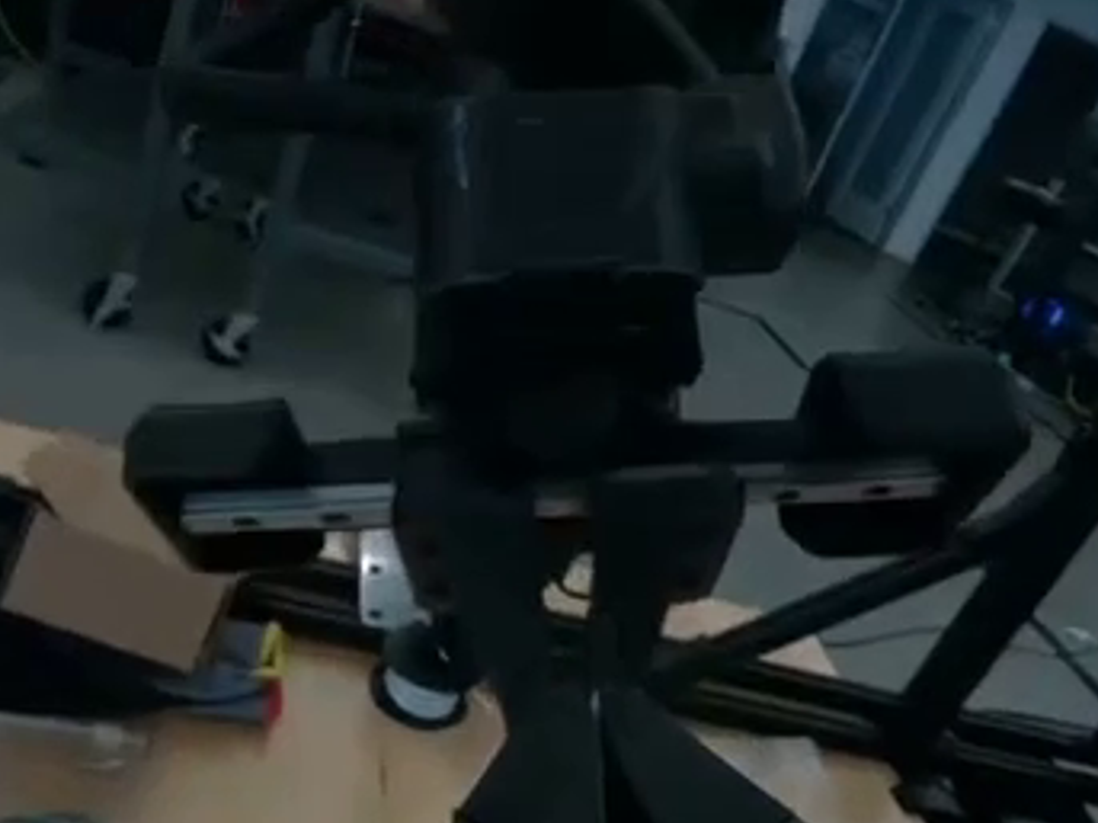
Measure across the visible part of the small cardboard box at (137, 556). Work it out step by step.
Real size: about 10.0 cm
Edges: (35, 520), (230, 590)
Apparent size = sqrt((230 - 35)^2 + (590 - 520)^2) = 207 px
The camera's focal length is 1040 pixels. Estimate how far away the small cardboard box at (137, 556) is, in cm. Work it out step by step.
Distance from the camera = focal length * real size / apparent size = 1040 * 10.0 / 207 = 50.2 cm
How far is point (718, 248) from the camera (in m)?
0.18
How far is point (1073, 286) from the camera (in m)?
5.51
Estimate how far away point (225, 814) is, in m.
0.55
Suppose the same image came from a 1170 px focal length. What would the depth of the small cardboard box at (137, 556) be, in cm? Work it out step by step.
Distance from the camera = focal length * real size / apparent size = 1170 * 10.0 / 207 = 56.5 cm
